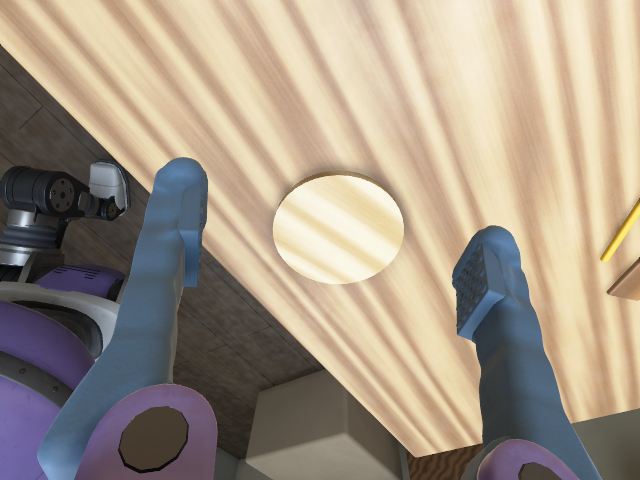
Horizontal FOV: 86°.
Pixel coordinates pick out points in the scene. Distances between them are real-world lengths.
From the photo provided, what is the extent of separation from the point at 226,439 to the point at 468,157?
2.559 m

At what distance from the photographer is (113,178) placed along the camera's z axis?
1.172 metres

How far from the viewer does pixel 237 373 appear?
188.9cm

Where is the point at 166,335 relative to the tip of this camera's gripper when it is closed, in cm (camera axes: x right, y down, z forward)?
(-3.9, 2.6, -6.6)

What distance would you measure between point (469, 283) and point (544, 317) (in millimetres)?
524

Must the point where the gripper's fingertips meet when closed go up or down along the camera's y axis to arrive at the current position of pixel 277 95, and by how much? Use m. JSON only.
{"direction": "up", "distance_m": 0.147}

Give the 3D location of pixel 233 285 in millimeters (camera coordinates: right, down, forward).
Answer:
(-381, 200, 1509)

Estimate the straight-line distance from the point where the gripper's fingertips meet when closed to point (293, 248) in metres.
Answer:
0.330

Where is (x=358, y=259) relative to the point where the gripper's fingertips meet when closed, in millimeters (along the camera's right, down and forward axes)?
(45, 33, 333)

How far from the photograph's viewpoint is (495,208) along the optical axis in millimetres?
431

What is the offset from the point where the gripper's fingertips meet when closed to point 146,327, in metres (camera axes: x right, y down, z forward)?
(-0.042, 0.024, -0.067)

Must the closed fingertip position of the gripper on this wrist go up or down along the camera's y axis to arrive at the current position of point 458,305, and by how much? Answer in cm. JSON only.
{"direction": "down", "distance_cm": 3.0}

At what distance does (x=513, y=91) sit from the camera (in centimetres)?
35.2

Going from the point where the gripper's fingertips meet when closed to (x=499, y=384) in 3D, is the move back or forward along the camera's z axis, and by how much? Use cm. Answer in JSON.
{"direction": "back", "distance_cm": 5.1}

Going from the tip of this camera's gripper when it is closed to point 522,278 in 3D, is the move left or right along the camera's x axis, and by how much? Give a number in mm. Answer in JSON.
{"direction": "right", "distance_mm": 60}

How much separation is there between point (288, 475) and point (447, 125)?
1908 millimetres

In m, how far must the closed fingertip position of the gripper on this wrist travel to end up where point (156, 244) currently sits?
0.069

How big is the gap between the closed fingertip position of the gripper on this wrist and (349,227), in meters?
0.305

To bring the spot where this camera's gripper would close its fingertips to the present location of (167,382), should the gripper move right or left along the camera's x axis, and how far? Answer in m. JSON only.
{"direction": "left", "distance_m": 0.036}

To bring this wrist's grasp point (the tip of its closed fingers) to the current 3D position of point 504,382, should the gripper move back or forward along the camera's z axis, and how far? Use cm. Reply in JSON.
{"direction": "back", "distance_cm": 5.3}
